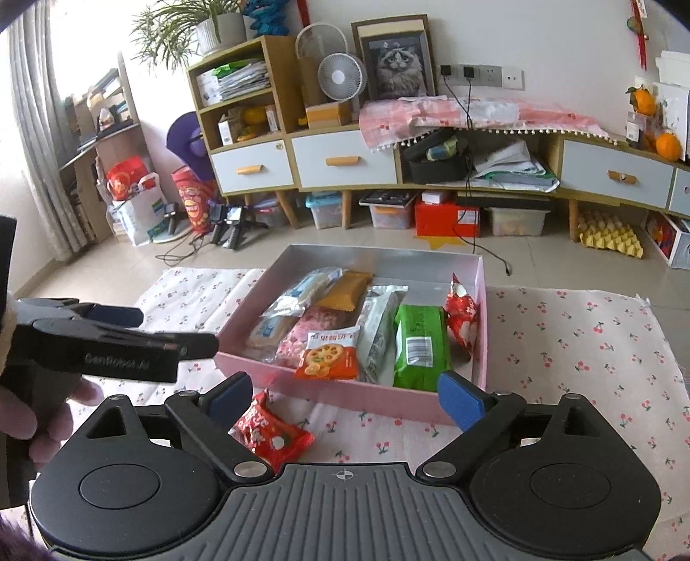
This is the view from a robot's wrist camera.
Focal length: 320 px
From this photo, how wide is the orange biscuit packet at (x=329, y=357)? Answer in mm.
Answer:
45 millimeters.
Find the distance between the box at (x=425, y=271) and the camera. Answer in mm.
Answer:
389 millimeters.
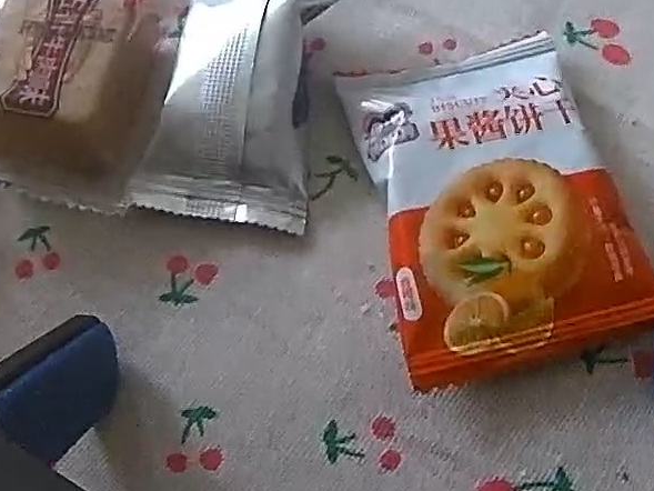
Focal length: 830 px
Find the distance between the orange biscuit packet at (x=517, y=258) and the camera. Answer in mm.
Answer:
151 millimeters.
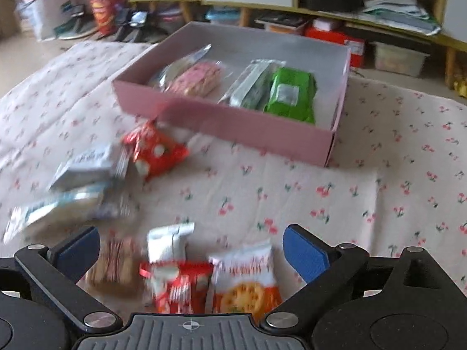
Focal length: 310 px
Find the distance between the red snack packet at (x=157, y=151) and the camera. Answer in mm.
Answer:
299 millimeters.
